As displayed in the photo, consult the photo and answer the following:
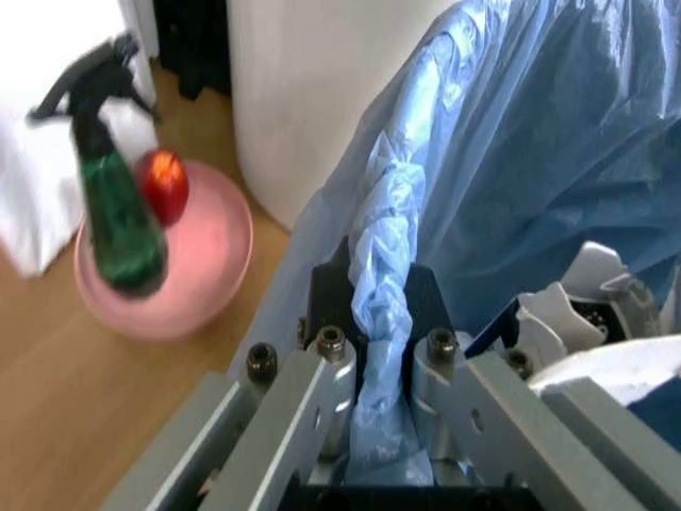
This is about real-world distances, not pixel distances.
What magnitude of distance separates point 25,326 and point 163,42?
0.435 meters

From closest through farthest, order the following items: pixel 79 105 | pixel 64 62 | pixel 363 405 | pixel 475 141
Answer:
pixel 363 405
pixel 475 141
pixel 79 105
pixel 64 62

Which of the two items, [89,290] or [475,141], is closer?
[475,141]

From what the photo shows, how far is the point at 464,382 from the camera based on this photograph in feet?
0.262

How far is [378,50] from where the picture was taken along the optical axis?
0.336 meters

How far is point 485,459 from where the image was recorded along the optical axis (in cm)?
7.7

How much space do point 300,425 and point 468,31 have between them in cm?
12.5

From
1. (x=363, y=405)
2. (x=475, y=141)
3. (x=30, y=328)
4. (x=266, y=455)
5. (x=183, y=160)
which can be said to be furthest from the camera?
(x=183, y=160)

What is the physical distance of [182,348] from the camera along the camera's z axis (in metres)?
0.431

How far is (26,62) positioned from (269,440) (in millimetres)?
434

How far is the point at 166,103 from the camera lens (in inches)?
23.72

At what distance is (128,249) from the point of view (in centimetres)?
39.8

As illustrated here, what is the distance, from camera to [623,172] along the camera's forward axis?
0.610 feet

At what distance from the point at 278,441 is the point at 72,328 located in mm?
467

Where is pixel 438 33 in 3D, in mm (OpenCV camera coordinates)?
(38, -63, 128)

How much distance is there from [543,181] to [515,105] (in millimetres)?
41

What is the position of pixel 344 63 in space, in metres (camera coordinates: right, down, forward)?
(0.006, -0.148, 0.350)

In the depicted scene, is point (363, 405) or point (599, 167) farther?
point (599, 167)

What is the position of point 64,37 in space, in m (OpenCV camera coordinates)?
(-0.280, -0.168, 0.349)

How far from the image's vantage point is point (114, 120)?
42.0 centimetres

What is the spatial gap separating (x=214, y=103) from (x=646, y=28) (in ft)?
2.014

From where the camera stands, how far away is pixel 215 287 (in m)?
0.461

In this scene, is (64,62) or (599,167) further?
(64,62)
